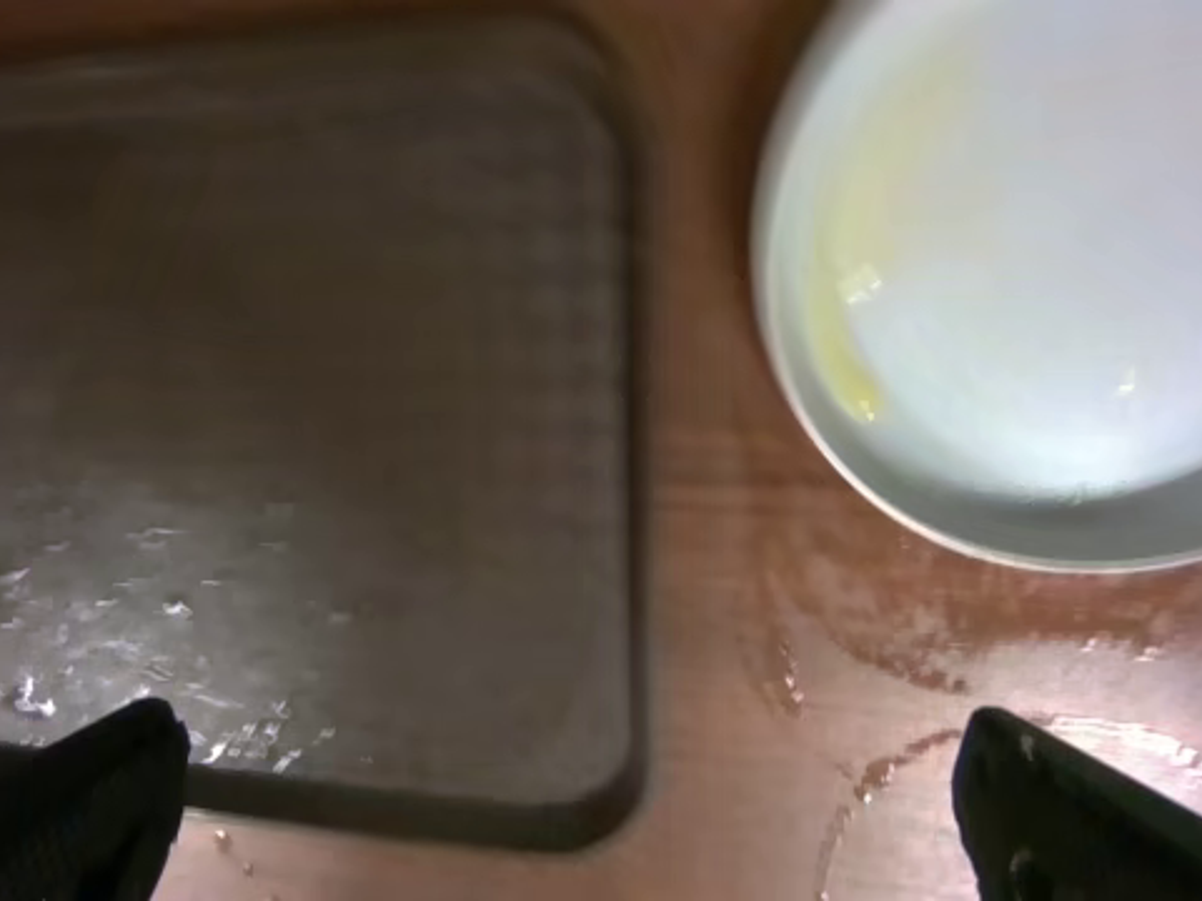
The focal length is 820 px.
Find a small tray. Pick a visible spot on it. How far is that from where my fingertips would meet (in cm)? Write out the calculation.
Where the fingertips would meet: at (564, 745), depth ~ 9.5 cm
Small tray: at (209, 314), depth ~ 30.5 cm
Forward = object depth - fingertip depth = 30.5 - 9.5 = 21.0 cm
Right of the fingertips ~ -13.4 cm
Down from the fingertips ~ -8.5 cm
Total distance = sqrt(forward**2 + right**2 + down**2) = sqrt(21.0**2 + (-13.4)**2 + (-8.5)**2) = 26.3 cm
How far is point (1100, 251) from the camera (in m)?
0.227
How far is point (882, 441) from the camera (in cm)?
25.1
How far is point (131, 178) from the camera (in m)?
0.299
